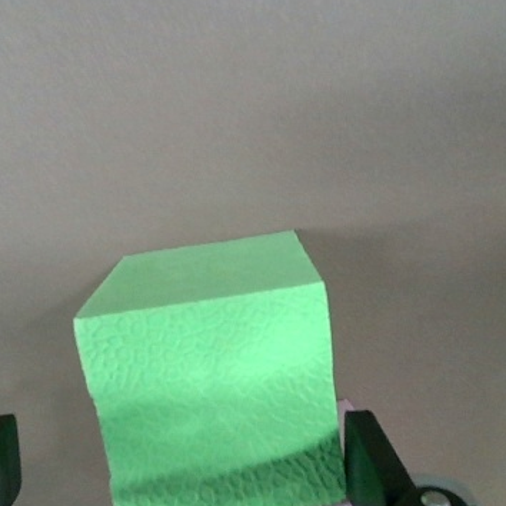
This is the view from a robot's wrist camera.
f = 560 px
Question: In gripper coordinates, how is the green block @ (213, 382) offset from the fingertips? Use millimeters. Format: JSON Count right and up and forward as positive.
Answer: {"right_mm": 9, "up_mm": 25, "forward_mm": -31}

